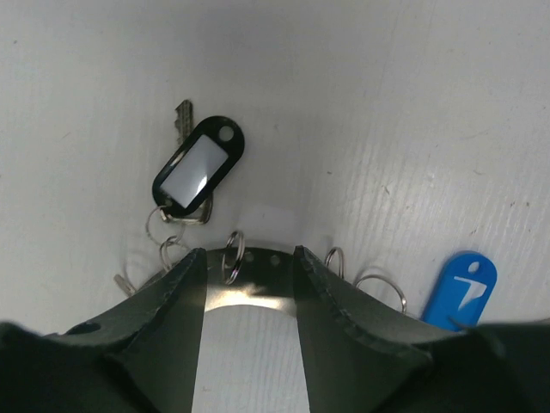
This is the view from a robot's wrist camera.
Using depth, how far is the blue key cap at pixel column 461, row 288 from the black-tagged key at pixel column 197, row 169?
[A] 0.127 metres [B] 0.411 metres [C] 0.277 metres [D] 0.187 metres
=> A
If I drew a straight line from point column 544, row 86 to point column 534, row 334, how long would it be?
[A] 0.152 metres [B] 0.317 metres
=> A
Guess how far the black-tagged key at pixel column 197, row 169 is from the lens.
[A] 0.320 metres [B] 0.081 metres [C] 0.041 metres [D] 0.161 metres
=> D
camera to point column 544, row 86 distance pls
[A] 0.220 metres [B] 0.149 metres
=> B
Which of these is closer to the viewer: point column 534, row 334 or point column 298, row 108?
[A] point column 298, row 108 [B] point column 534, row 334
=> B
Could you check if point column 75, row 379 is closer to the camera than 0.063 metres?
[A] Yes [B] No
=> A
